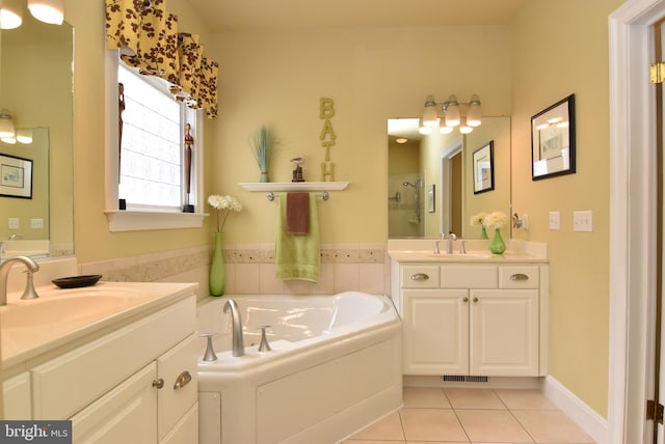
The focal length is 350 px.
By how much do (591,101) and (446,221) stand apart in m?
1.23

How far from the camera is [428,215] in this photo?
2.75 m

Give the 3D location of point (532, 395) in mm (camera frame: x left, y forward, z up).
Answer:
(-1273, 2201, -1107)

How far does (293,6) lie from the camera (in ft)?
8.16

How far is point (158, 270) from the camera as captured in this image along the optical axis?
2.05 meters

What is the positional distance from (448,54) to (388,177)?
1093mm

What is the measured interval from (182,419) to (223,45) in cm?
268

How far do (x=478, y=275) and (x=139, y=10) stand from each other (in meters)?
2.38

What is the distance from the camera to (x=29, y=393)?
675 millimetres

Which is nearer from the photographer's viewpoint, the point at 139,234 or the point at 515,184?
the point at 139,234

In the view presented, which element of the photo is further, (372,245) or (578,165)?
(372,245)

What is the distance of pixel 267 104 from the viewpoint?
2793 millimetres

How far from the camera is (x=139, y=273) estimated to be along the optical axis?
74.0 inches

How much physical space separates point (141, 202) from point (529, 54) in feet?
9.04

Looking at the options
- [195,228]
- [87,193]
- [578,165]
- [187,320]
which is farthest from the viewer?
[195,228]

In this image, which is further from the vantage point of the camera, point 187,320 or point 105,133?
point 105,133

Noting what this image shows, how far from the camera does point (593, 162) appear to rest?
1752 mm

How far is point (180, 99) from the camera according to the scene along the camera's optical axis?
2.18 metres

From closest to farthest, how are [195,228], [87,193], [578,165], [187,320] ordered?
[187,320], [87,193], [578,165], [195,228]

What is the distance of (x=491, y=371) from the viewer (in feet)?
7.20

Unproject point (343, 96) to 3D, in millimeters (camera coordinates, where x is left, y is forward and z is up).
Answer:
(-88, 2775, 1004)

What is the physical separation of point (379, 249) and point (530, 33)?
188 cm

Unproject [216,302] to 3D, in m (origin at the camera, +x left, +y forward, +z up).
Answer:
(0.85, 2.54, -0.59)
